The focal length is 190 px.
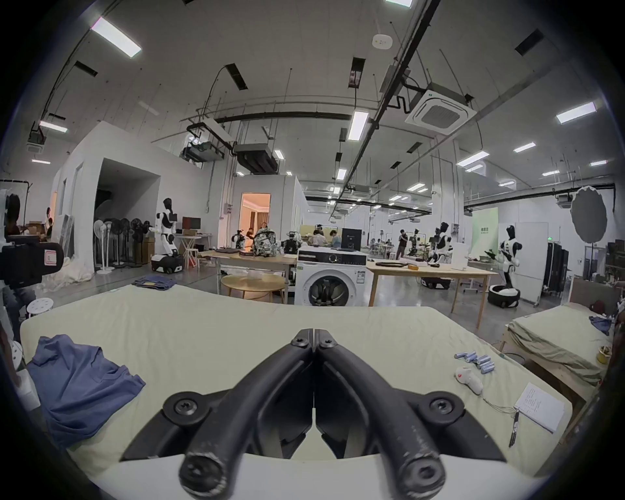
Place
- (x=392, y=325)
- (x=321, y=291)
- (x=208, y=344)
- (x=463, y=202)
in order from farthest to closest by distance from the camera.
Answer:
(x=463, y=202), (x=321, y=291), (x=392, y=325), (x=208, y=344)

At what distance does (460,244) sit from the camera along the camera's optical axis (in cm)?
170.6

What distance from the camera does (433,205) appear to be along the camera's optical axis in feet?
19.632

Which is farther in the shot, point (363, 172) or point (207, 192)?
point (363, 172)

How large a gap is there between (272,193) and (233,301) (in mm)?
6028

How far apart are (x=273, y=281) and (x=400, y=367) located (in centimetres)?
168.0

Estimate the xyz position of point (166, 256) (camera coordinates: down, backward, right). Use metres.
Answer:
(0.139, -2.989, -2.961)

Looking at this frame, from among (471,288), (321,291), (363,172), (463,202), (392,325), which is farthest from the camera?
(363,172)

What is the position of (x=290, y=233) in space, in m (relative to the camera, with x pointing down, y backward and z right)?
(-0.278, -3.021, -0.356)

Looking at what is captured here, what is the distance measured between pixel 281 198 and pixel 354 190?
3752 mm

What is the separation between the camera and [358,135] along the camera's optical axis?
3.752 meters

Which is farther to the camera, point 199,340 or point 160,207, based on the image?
point 160,207

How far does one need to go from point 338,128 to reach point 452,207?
5.257 metres

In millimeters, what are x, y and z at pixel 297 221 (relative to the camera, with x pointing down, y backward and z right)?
(-1197, -7579, -639)

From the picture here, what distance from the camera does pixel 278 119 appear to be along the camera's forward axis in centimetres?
580.9

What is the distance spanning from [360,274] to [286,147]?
27.790 feet

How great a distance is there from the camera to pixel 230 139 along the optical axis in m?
4.088

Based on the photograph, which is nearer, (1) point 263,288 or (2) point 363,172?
(1) point 263,288

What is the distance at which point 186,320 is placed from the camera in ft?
2.151

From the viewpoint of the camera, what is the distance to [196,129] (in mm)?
4023

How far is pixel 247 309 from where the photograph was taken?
91.7 cm

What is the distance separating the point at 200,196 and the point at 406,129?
25.673 feet

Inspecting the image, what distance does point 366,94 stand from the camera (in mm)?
3937
